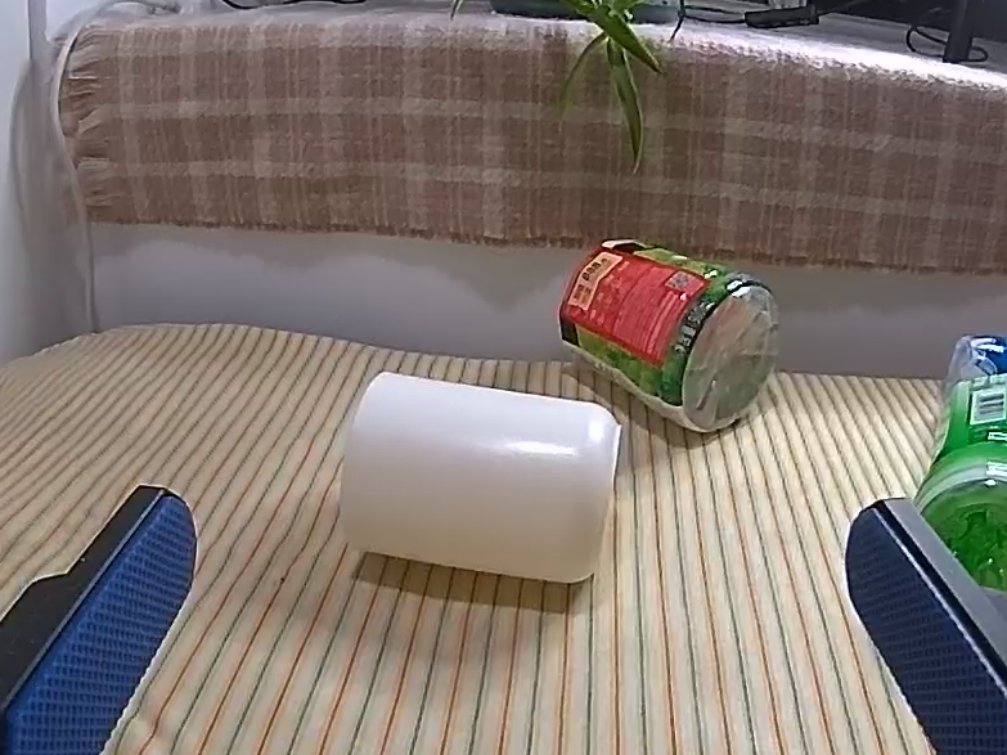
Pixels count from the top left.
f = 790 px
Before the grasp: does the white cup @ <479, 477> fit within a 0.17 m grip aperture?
yes

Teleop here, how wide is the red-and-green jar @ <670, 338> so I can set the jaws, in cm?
The red-and-green jar @ <670, 338>: about 7.7 cm.

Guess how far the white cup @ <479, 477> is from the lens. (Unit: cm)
Estimated at 27.1 cm.

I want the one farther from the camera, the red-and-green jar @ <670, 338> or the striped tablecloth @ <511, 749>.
That's the red-and-green jar.

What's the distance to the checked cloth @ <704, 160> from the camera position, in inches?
About 18.2 in from the camera.

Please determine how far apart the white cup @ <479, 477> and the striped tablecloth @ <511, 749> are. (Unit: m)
I get 0.096 m.

